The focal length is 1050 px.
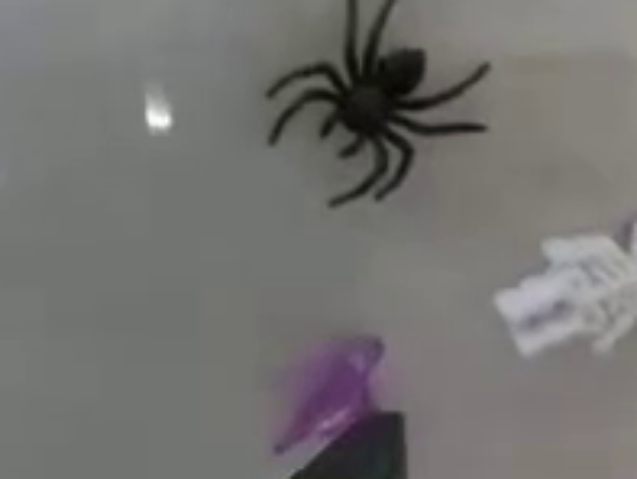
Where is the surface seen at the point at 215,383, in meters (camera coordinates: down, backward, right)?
(0.023, -0.173, -0.016)

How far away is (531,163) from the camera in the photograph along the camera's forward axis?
0.16 meters

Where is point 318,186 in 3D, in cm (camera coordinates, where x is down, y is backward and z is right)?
(-0.8, -16.5, 0.1)

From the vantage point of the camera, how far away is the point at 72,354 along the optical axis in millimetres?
172

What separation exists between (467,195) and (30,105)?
0.07 metres

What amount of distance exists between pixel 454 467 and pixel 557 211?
4.7cm

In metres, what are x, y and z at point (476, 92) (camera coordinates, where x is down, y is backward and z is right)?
(-0.023, -0.161, 0.025)

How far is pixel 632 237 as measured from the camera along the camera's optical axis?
167mm

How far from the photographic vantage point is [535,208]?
6.54 inches

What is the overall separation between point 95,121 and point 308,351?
4.8 cm

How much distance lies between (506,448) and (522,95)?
0.196ft

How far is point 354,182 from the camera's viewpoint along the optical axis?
0.541 feet

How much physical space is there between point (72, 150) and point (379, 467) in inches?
3.57

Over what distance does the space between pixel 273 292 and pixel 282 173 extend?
0.063 ft

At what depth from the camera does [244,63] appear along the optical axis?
16.0cm

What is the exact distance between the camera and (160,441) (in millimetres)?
175

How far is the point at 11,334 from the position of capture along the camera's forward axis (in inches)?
6.72

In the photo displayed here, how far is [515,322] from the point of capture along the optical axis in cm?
17.1
